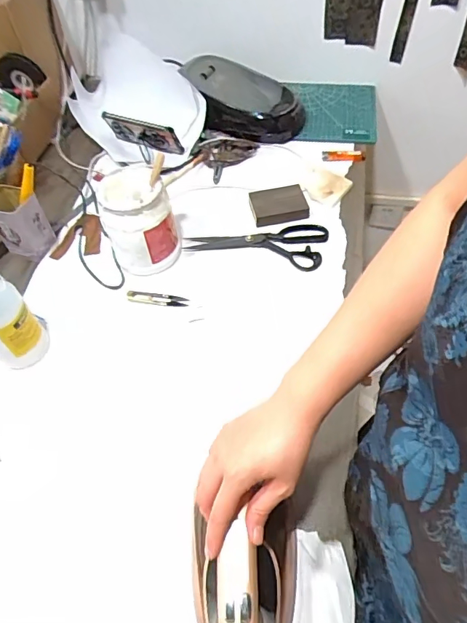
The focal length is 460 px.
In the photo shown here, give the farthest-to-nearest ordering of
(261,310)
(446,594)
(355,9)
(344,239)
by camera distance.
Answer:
(355,9) > (344,239) > (261,310) > (446,594)

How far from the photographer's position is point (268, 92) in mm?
1127

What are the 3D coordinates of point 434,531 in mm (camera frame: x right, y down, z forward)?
(104, 114, 238)

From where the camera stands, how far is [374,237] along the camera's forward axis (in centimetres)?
153.4

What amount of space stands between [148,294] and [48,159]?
22.68 inches

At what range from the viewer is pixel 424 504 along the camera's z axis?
25.5 cm

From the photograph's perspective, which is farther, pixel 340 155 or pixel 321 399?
pixel 340 155

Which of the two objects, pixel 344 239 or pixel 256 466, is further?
pixel 344 239

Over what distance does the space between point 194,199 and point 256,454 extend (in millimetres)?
653

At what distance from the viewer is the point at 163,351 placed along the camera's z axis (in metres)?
0.73

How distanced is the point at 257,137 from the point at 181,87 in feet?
1.09

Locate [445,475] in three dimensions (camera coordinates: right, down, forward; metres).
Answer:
(0.115, 0.089, 0.248)

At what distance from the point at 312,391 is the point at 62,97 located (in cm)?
101.2

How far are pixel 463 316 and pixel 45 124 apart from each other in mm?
1103

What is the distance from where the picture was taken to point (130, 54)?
4.002 feet

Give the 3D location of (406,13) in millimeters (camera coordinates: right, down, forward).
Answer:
(399, -685, 1057)

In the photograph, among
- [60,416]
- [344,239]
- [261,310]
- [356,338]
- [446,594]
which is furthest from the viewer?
[344,239]

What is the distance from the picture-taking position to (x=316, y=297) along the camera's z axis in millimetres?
761

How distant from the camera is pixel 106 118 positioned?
1.06 m

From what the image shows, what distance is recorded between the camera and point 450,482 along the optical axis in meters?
0.24

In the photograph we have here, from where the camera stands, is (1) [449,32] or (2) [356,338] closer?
(2) [356,338]

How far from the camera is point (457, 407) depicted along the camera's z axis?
227 mm

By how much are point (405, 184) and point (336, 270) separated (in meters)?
0.79
